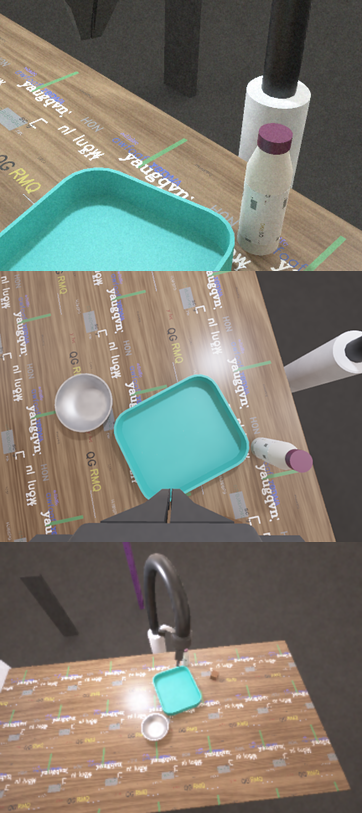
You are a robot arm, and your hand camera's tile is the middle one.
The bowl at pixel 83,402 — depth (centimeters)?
41.0 centimeters

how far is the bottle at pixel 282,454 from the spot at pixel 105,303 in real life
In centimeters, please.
47.7 centimeters

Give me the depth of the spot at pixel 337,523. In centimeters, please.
109.4 centimeters

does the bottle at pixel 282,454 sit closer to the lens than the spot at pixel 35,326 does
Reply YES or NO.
YES

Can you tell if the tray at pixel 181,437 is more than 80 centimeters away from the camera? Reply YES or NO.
NO

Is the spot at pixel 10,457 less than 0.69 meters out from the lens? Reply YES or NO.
YES

